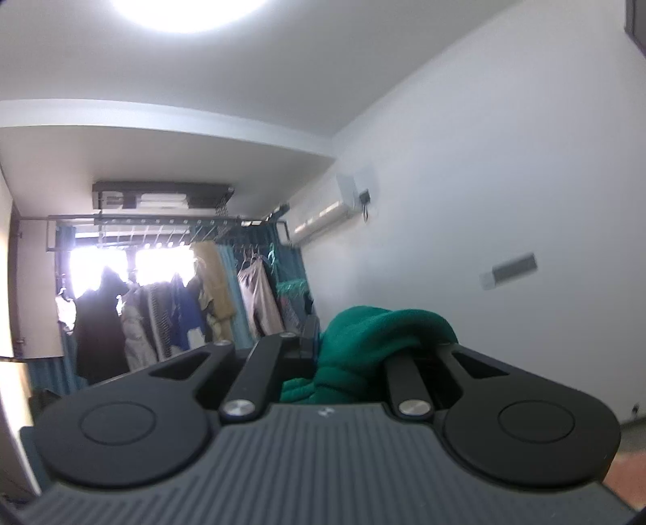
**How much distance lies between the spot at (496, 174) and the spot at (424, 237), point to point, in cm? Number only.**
56.6

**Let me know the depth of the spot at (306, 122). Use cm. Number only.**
197.5

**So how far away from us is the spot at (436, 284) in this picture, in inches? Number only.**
65.3

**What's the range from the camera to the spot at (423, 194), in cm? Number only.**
169.8

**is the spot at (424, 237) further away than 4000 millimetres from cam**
No.

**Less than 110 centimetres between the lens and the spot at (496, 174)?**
No.

